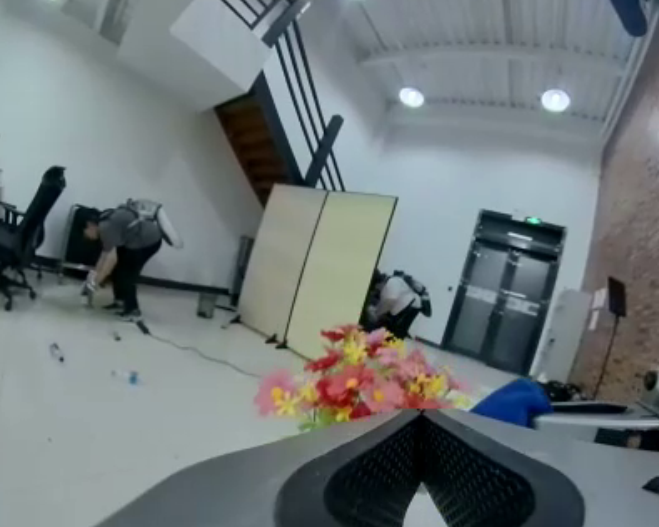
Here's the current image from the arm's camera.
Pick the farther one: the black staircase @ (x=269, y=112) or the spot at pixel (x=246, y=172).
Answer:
the spot at pixel (x=246, y=172)
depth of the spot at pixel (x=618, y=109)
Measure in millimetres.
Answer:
roughly 2301 millimetres
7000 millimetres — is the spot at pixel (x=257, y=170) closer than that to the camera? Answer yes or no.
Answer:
yes
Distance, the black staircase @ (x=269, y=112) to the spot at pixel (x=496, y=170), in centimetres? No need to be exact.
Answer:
roughly 461 centimetres
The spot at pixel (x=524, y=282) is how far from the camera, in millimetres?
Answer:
roughly 4009 millimetres
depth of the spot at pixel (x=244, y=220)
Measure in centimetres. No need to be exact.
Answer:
roughly 468 centimetres
